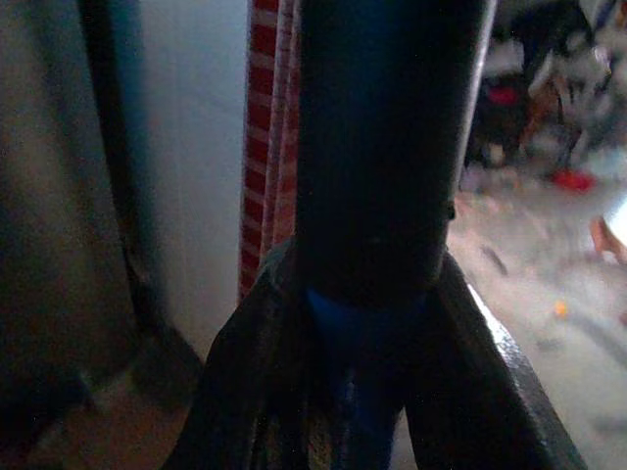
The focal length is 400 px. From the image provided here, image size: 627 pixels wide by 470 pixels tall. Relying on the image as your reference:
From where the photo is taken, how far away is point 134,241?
3.250ft

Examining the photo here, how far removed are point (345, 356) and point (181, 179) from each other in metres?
0.77

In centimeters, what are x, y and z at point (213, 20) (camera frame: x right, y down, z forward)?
(-14.1, -30.3, 57.4)

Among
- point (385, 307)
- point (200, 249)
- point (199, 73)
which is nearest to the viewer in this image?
point (385, 307)

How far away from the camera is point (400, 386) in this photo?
0.247 ft

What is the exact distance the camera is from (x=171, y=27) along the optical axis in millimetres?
646

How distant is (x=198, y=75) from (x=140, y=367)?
72.3 cm

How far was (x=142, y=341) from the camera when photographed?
101.9 cm

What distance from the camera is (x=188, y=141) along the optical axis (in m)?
0.72

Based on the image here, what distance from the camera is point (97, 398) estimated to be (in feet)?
3.06

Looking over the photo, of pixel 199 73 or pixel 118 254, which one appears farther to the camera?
pixel 118 254

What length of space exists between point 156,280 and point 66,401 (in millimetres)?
319

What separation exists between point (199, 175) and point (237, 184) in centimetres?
11.5

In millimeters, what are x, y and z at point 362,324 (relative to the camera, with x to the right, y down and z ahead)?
(9, 16, 67)

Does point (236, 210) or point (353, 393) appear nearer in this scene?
point (353, 393)

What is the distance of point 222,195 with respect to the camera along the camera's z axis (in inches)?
27.52

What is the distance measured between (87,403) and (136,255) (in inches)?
14.22

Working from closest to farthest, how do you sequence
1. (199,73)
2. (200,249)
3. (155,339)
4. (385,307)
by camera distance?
(385,307)
(199,73)
(200,249)
(155,339)

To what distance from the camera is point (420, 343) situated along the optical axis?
70 mm

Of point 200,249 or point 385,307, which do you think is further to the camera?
point 200,249

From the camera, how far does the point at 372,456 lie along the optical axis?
7.7 cm

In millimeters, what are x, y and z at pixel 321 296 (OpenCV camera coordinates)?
(2, 11, 66)

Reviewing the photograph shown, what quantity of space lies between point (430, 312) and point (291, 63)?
503mm
